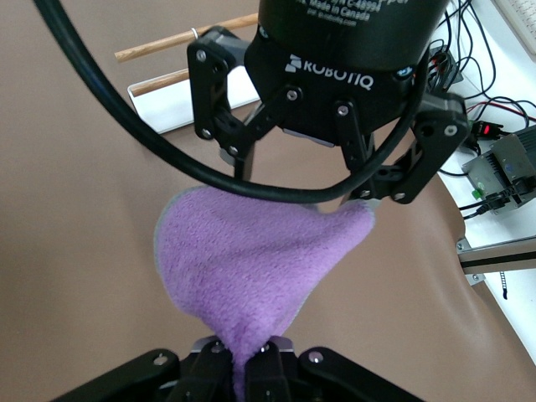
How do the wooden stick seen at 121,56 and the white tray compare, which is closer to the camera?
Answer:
The wooden stick.
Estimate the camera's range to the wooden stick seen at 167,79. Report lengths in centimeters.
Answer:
50 cm.
